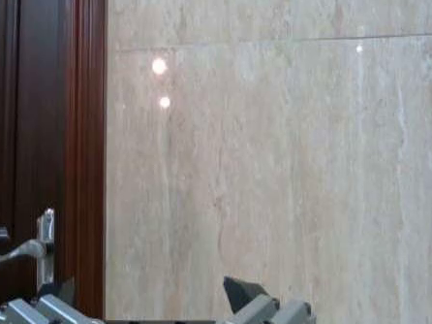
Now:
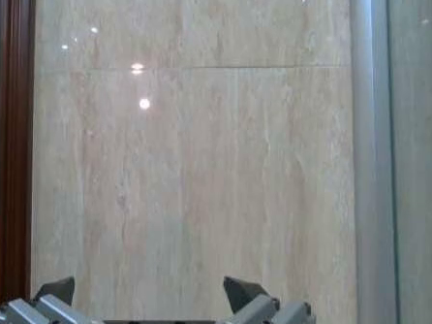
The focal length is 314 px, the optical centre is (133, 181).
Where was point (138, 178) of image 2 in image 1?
[238, 175]
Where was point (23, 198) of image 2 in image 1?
[99, 199]
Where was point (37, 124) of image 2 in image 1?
[111, 111]
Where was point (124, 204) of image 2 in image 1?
[220, 206]
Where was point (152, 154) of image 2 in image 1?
[255, 146]
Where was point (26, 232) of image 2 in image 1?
[103, 241]
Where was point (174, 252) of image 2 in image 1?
[285, 265]
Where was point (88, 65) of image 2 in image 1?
[173, 39]
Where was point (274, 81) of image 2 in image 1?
[411, 52]
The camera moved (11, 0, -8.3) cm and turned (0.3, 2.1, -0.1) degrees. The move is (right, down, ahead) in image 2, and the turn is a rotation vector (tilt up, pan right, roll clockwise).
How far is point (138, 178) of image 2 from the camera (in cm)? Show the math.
Match in image 1: (238, 175)
Lens distortion: small
Without the rotation = (238, 175) rotated by (-0.3, -2.1, 0.1) degrees = (225, 177)
Shift in x = 225 - 138 = 87 px
Pixels from centre = 225 - 133 = 92 px
Depth = (focal length · move right - pixels from centre · move ahead) / shift = (314 · 11 - 92 · (-8.3)) / 87 = (3454 - (-763.6)) / 87 = 4217.6 / 87 = 48.5 cm
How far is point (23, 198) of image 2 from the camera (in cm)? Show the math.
Match in image 1: (99, 199)
Lens distortion: small
Without the rotation = (99, 199) rotated by (-0.3, -2.1, 0.1) degrees = (87, 201)
Shift in x = 87 - 23 = 64 px
Pixels from centre = 87 - 133 = -46 px
Depth = (focal length · move right - pixels from centre · move ahead) / shift = (314 · 11 - (-46) · (-8.3)) / 64 = (3454 - 381.8) / 64 = 3072.2 / 64 = 48.0 cm
